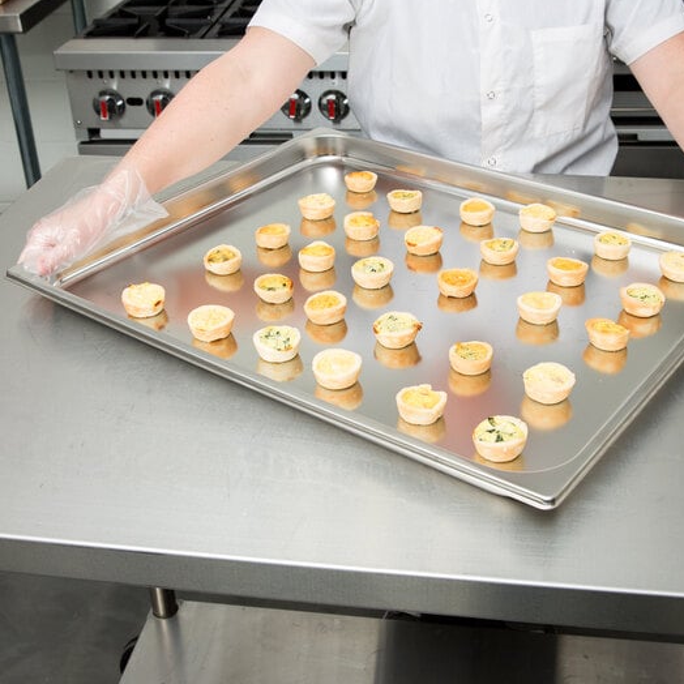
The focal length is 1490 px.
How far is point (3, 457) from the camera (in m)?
1.35
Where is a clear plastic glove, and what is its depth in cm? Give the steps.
Position in the image: (89, 222)
Opposite edges: (20, 263), (146, 189)
Size in pixels = √((146 - 20)² + (263 - 189)²) = 146 px
Actual size ≈ 16.0 cm
Distance = focal length · actual size / size in pixels = 1490 · 16.0 / 146 = 163.3 cm
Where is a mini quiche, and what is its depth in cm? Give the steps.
Position in the image: (500, 437)
Opposite edges: (474, 444), (526, 431)
Size in pixels = √((526 - 474)² + (444 - 431)²) = 54 px
Actual size ≈ 4.8 cm
Distance = focal length · actual size / size in pixels = 1490 · 4.8 / 54 = 132.4 cm
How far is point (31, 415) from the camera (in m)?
1.40
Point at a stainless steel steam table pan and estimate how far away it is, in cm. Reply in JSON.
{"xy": [420, 298], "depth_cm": 157.5}
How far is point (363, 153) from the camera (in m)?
1.86
